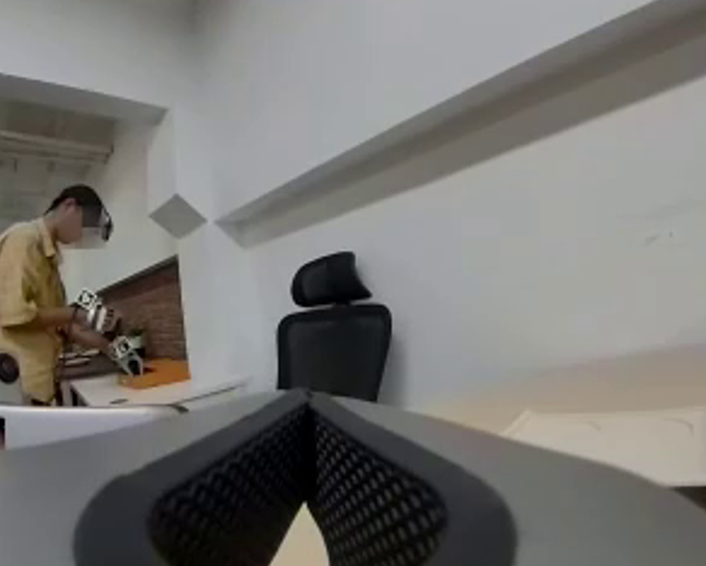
- proximity winner the point at (85,264) vs the point at (463,185): the point at (463,185)
- the point at (129,320) depth estimate: 3.21 m
- d(the point at (463,185), the point at (8,160)): 4.57 m
- viewer distance to the point at (470,276): 1.06 m
- the point at (8,160) depth: 2.88 m
